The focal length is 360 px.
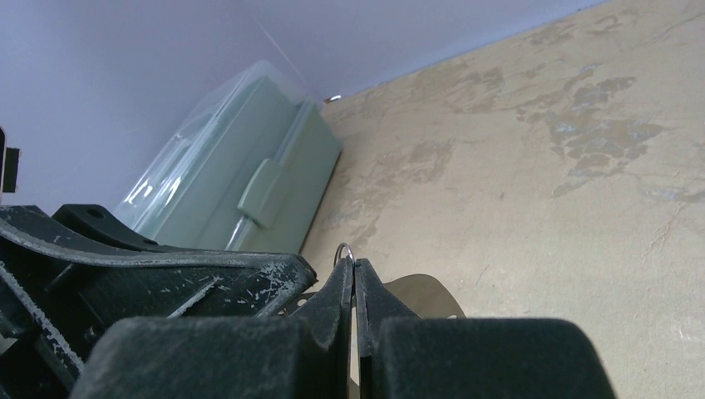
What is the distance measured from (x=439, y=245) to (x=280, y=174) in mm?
250

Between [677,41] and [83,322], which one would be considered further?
[677,41]

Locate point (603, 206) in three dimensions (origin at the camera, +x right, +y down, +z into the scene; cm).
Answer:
(22.7, 0.2, 33.2)

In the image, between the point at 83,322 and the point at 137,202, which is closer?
the point at 83,322

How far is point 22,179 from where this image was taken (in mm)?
491

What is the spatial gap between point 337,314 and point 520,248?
31.2 centimetres

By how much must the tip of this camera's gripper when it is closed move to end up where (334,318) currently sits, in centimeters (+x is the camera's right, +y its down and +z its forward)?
(-0.4, 0.2, -6.0)

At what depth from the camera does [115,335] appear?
0.035m

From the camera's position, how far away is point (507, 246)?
0.365 m

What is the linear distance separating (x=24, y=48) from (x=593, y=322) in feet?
2.487

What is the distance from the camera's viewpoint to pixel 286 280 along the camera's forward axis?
134mm

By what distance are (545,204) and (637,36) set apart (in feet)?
0.852

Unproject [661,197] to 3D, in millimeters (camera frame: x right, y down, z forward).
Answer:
(260, -6, 308)

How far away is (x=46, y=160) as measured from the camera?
0.510 metres

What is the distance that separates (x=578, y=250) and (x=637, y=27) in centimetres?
32.3

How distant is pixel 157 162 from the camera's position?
562 millimetres

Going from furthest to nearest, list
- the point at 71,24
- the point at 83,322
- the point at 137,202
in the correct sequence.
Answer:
the point at 71,24 → the point at 137,202 → the point at 83,322

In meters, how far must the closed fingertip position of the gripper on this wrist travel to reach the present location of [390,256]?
0.308

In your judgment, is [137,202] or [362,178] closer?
[137,202]

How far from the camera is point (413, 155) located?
54.8 centimetres

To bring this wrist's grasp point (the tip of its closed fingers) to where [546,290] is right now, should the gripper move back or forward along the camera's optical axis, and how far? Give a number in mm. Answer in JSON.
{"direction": "forward", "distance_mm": 169}

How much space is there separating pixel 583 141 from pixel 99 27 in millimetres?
717

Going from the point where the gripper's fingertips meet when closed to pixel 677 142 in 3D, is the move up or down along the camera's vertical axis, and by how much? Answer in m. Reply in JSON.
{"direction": "up", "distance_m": 0.083}

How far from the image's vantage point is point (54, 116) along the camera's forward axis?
0.521m

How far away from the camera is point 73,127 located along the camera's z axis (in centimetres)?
53.7

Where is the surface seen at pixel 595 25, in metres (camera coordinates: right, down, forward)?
(0.322, -0.244, 0.486)

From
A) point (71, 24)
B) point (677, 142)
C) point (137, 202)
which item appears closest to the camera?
point (677, 142)
